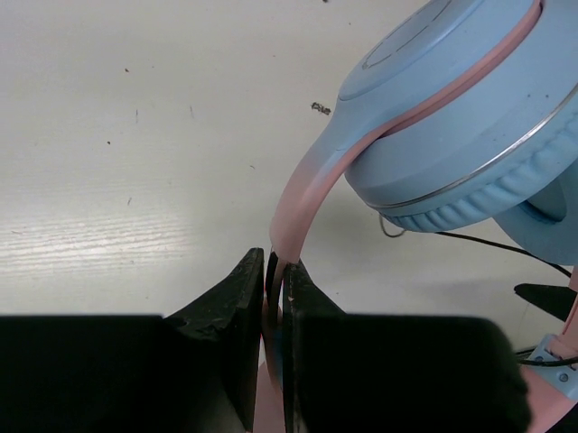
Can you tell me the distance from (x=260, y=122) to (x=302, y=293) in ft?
1.302

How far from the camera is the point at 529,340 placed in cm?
55.4

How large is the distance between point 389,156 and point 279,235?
4.5 cm

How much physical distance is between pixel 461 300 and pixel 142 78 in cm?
53.1

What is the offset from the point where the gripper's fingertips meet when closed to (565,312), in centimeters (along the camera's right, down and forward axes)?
(22.9, 5.8, 13.3)

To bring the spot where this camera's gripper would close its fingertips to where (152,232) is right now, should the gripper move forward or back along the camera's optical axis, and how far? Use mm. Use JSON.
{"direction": "forward", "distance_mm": 262}

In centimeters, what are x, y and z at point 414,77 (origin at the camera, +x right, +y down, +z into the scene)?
(3.4, -3.9, 9.6)

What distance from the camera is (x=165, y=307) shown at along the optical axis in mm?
407

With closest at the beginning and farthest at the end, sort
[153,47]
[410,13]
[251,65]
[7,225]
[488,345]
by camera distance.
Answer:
[488,345]
[7,225]
[153,47]
[251,65]
[410,13]

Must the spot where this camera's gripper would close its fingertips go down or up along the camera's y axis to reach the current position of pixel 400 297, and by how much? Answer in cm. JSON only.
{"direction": "down", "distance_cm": 9.2}

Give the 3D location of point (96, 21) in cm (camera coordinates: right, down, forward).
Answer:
(-22.9, -23.6, 41.7)

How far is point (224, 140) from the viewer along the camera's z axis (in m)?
0.447

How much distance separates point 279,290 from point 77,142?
1.300 ft

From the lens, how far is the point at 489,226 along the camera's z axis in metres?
0.554

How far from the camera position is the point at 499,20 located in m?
0.087

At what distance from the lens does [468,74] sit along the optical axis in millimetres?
90

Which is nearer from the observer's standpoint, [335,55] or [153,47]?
[153,47]

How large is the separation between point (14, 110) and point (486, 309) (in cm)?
67.0

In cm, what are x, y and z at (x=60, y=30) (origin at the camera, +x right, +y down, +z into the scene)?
(-26.4, -21.9, 40.5)

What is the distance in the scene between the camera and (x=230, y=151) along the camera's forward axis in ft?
1.470

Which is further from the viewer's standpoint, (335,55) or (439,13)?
(335,55)

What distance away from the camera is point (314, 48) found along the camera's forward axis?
498mm

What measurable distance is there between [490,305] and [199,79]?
20.93 inches

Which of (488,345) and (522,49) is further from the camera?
(522,49)

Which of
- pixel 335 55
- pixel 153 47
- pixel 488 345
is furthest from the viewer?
pixel 335 55

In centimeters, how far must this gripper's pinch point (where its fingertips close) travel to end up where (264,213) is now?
30.5

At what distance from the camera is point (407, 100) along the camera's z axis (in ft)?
0.317
